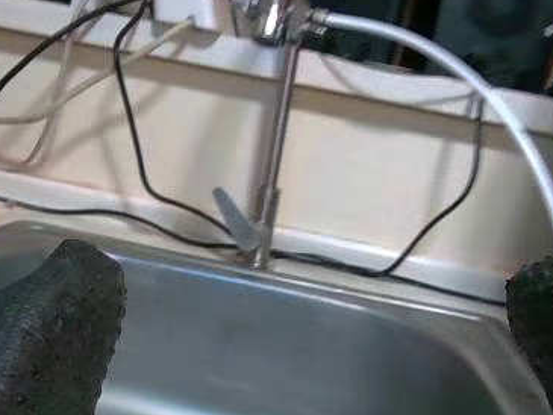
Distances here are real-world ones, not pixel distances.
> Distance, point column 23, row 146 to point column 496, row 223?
About 54.6cm
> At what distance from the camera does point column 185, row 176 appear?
About 70.0cm
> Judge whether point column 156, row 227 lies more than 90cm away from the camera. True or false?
False
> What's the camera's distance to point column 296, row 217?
About 69.1cm
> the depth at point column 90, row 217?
About 69.4cm
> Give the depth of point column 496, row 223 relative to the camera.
About 66.3cm
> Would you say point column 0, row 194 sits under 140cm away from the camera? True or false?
True
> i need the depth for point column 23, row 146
About 71.4cm
